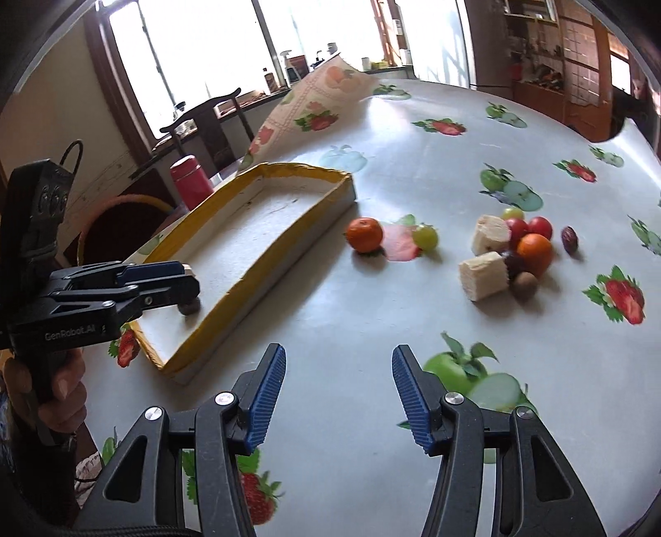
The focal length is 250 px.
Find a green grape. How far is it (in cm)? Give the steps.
Position in the image: (426, 236)
Endpoints: (425, 224), (425, 250)
Size in pixels = 250 - 224 = 26 px
True size: about 2.4 cm
Distance from the camera = focal length * true size / size in pixels = 250 * 2.4 / 26 = 23.1 cm
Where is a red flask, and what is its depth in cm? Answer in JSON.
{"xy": [192, 182], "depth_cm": 42.4}
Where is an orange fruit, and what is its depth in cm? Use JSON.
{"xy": [364, 234], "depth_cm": 23.0}
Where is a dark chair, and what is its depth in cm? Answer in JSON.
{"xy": [211, 124], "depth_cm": 96.1}
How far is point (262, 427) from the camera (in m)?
0.075
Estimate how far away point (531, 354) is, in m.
0.136
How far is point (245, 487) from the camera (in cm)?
12.0
